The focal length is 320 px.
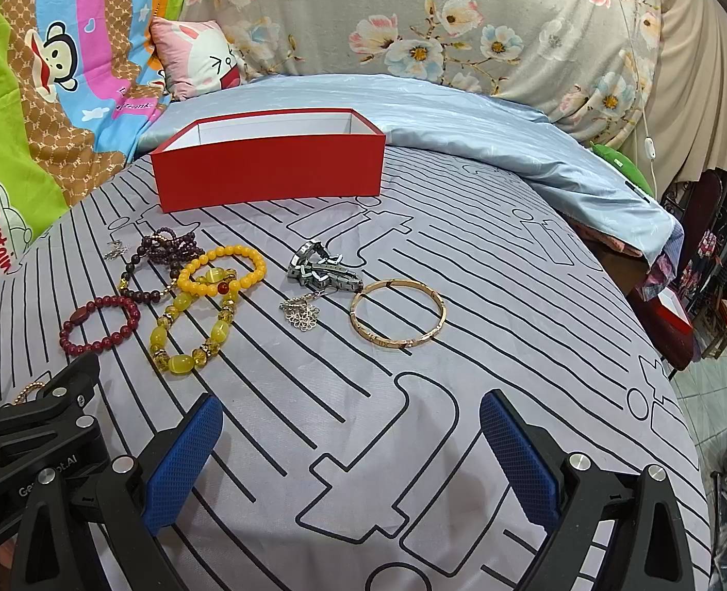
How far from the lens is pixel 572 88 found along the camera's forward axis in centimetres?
84.0

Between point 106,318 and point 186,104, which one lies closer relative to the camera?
point 106,318

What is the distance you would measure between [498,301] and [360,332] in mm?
102

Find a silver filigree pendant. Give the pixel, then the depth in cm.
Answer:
[304, 314], 18.9 cm

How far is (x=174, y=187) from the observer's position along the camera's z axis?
0.259 m

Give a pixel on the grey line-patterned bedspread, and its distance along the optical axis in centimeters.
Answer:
[453,229], 27.9 centimeters

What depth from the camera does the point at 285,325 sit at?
0.182 meters

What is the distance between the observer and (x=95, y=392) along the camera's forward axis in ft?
0.416

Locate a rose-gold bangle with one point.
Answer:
[398,319]

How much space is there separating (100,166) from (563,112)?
1.454m

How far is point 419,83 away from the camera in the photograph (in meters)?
0.995

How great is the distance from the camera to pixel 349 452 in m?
0.129

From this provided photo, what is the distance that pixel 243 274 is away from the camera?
0.213 metres

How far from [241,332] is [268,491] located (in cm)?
9.3

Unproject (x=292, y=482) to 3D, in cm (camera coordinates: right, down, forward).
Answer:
(-2.9, 7.8, 11.5)

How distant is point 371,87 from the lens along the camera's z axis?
0.914 metres

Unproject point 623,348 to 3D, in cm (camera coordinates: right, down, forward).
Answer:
(20.3, 3.8, 18.5)

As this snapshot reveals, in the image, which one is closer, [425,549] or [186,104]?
[425,549]

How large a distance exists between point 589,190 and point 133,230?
68.6 cm

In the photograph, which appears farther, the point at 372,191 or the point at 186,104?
the point at 186,104

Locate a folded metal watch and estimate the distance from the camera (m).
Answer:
(322, 271), 0.210 m
